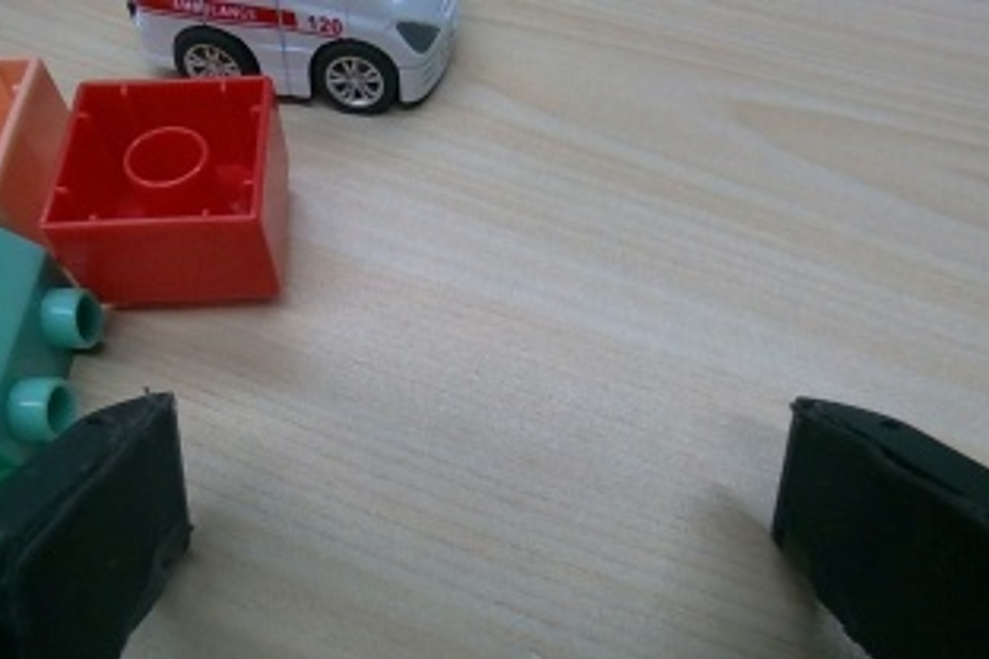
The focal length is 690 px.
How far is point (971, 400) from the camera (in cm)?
11.1
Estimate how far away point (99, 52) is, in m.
0.15
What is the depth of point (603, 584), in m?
0.10
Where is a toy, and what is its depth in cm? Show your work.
Pixel: (353, 52)
Opposite edges: (153, 57), (448, 57)
Span in the image = 448 - 153 = 295 px
True span ≈ 6.0 cm
Distance from the camera = focal length · true span / span in the image = 690 · 6.0 / 295 = 14.0 cm
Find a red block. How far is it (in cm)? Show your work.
Pixel: (166, 204)
Opposite edges: (161, 80), (168, 302)
Span in the image = √((168 - 161)² + (302 - 80)²) = 222 px
True span ≈ 3.6 cm
Distance from the camera = focal length · true span / span in the image = 690 · 3.6 / 222 = 11.2 cm
